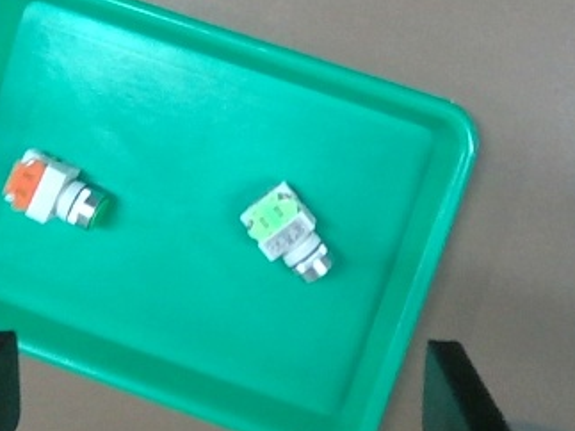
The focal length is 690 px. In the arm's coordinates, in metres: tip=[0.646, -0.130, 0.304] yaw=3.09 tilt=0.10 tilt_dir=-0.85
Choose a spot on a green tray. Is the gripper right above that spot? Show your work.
Green tray: pixel (182, 114)
Where the gripper would land: (280, 207)
Error right in the image ≈ -0.067 m
Error up in the image ≈ 0.060 m
Image right, in the arm's axes = (cos(yaw), sin(yaw)) = (cos(3.09), sin(3.09)) = (-0.999, 0.052)
Image up, in the arm's axes = (-sin(yaw), cos(yaw)) = (-0.052, -0.999)
Move = error right × image right + error up × image up = -0.067 × (-0.999, 0.052) + 0.060 × (-0.052, -0.999) = (0.064, -0.063) m
Goal = tip + move = (0.646, -0.130) + (0.064, -0.063) = (0.710, -0.193) m
Length of the move = √(0.064² + (-0.063)²) = 0.090 m
Lined up (within 0.02 m)? 0.090 ≥ 0.02, so no
